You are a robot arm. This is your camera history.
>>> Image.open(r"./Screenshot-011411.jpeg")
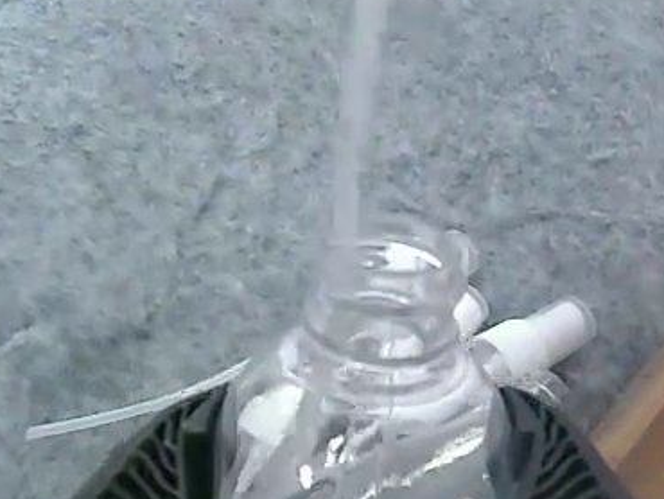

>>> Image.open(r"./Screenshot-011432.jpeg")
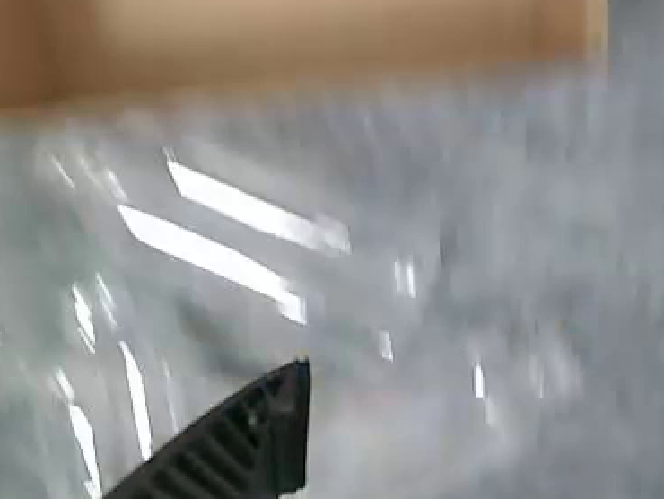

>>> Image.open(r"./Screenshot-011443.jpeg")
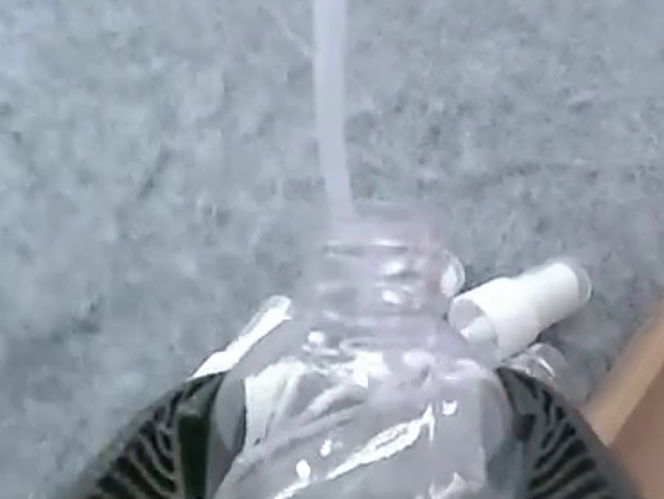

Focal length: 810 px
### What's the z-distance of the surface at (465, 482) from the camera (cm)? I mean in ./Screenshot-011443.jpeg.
About 11.5 centimetres.

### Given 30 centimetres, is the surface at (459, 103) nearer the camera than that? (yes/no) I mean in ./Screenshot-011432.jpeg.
yes

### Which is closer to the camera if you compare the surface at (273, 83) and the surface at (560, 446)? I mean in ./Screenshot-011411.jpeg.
It looks like the surface at (560, 446) is nearer.

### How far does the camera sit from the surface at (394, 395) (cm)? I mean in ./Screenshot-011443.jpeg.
That's 11.9 centimetres.

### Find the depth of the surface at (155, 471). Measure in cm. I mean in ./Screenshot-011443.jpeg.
Maybe 10.6 centimetres.

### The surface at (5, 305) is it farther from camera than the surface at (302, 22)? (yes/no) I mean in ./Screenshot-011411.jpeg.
no

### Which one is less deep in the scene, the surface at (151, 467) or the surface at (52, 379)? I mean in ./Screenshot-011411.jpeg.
The surface at (151, 467), I think.

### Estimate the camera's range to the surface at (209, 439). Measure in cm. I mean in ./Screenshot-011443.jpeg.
It's about 11.6 centimetres away.

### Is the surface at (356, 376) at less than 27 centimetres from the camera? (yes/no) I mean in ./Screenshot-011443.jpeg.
yes

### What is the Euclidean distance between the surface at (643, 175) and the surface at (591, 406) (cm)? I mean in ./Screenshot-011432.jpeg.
About 7.4 centimetres.

